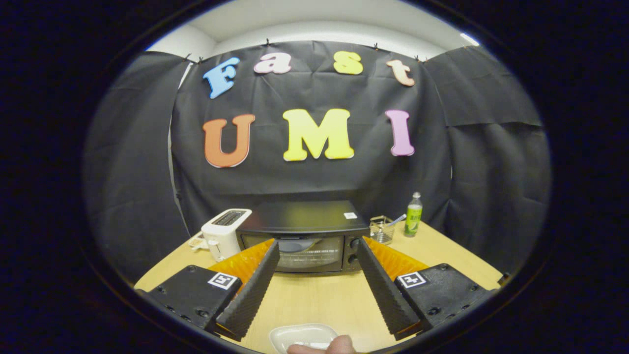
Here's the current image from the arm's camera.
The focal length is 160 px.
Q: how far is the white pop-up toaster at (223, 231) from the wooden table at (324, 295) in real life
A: Approximately 32.1 cm.
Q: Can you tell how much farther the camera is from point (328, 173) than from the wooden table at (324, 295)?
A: Estimated 44.1 cm.
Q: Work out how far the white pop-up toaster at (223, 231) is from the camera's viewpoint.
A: 36.3 cm or so.
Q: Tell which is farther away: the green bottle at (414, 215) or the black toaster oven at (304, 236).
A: That would be the green bottle.
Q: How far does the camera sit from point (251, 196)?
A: Maybe 71.6 cm.
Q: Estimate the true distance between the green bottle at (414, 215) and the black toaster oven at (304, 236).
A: Looks like 41.3 cm.
